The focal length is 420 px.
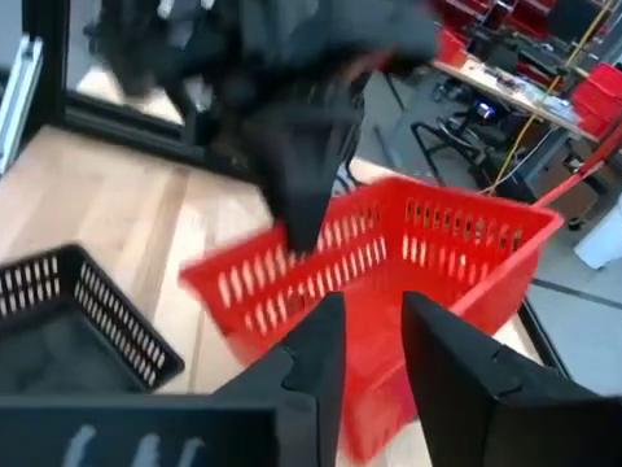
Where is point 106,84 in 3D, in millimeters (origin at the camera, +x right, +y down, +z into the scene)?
(-302, -220, 640)

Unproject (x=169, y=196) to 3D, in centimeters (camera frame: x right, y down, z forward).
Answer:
(-17.6, -4.6, 53.6)

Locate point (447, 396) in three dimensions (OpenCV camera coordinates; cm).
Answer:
(2.4, 2.9, 7.3)

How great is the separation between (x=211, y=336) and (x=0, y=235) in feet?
0.72

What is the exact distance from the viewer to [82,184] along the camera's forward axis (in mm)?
494

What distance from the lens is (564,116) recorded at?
7.968 ft

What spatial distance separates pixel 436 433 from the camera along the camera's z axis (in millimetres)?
80

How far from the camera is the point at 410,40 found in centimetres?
15.7

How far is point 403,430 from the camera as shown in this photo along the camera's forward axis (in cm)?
42.2

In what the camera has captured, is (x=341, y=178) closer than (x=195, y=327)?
No

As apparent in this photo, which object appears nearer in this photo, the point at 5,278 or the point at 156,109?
the point at 5,278

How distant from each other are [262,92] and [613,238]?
341.4 cm

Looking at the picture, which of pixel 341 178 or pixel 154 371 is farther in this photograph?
pixel 341 178

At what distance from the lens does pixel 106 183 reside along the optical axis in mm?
511

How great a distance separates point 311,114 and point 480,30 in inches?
124.90

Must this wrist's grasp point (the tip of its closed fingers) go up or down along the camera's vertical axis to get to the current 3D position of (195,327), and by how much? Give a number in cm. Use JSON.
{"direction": "down", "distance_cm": 7.2}

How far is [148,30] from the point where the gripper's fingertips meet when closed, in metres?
0.14

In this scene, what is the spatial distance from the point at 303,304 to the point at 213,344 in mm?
182

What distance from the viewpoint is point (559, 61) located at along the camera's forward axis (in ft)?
10.47

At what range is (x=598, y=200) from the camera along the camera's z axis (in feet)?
10.68

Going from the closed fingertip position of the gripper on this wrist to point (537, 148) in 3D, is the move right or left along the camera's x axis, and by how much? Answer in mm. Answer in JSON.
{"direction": "right", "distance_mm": 1660}

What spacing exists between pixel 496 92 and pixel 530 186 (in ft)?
4.20

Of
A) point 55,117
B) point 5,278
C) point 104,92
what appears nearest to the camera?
point 5,278

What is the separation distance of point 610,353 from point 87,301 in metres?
2.73

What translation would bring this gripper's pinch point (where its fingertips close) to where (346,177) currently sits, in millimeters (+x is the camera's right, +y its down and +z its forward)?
(43, -111, 577)

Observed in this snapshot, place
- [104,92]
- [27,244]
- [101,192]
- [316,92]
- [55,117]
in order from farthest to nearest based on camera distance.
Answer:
[104,92]
[55,117]
[101,192]
[27,244]
[316,92]

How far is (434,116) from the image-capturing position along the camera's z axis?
361.2 cm
